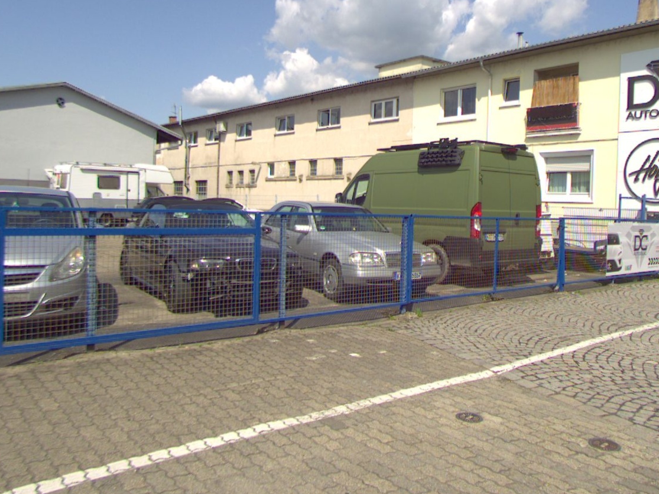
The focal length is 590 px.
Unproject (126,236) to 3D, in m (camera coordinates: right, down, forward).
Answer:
(-1.78, -0.10, 5.20)

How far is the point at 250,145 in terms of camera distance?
37.2 metres

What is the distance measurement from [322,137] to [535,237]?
21566mm

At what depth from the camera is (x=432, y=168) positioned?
10.8 metres

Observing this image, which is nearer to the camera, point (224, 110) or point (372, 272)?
point (372, 272)

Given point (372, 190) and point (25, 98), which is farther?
point (25, 98)

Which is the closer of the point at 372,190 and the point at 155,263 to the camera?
the point at 155,263

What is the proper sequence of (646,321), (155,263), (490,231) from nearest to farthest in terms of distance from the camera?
(155,263) → (646,321) → (490,231)

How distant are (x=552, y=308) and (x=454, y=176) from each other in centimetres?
306

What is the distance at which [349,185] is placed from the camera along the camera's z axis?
1292cm

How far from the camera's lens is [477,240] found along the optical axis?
8.53 metres

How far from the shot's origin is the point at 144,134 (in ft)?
113

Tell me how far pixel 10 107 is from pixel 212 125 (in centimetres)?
1369

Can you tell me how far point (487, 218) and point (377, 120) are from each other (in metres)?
20.2

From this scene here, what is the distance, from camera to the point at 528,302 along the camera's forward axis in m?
8.89

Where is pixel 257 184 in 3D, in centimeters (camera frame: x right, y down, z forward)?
(-444, -377, 3661)

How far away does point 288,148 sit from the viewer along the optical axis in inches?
1338

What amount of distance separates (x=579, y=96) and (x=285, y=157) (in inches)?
717

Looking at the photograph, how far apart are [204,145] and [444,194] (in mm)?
33930

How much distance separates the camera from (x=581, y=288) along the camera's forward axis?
1042 cm

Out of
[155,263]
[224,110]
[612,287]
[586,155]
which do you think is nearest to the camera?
[155,263]

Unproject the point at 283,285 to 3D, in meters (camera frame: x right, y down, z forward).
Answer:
(-0.54, 0.44, 7.15)

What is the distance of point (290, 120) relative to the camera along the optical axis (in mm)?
40052
